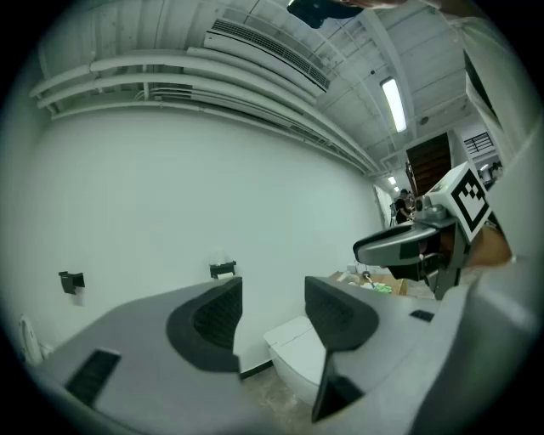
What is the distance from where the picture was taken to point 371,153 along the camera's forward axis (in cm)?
248.2

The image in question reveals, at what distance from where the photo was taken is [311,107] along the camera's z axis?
109.7 cm

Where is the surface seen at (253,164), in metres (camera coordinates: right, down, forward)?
(-0.181, -0.494, 1.155)

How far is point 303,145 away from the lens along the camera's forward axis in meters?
1.722

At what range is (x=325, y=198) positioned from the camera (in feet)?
5.542

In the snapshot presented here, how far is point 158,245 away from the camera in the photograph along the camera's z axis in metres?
0.620

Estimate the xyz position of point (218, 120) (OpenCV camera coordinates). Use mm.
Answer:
(-543, -973, 1057)

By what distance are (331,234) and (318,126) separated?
55.04 inches

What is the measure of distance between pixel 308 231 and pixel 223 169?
3.343 feet

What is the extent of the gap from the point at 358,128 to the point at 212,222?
271.7 centimetres

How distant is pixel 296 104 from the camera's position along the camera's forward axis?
103.4 cm

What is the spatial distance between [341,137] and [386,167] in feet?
7.845

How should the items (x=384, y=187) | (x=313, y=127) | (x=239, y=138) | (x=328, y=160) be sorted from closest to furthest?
1. (x=239, y=138)
2. (x=313, y=127)
3. (x=328, y=160)
4. (x=384, y=187)

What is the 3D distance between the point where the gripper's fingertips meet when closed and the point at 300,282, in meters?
1.187

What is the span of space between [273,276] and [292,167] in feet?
3.906

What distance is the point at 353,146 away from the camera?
1795mm

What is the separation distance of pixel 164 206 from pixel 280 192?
97.1cm

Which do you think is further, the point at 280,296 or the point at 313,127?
the point at 313,127

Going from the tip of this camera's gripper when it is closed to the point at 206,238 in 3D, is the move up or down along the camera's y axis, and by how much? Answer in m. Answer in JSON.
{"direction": "down", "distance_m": 0.093}

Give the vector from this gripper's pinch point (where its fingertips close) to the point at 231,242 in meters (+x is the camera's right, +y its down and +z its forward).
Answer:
(-0.303, 0.133, 0.773)

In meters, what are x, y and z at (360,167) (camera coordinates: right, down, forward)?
(2.070, -1.151, 2.571)

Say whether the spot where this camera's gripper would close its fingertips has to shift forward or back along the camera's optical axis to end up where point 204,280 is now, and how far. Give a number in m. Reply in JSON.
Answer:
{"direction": "forward", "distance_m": 0.609}

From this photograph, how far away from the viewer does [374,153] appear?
247.7 centimetres

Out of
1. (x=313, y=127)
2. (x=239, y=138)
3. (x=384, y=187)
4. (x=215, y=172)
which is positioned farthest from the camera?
(x=384, y=187)

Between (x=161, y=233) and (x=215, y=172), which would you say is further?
(x=215, y=172)

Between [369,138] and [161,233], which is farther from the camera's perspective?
[369,138]

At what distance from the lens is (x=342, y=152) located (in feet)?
6.885
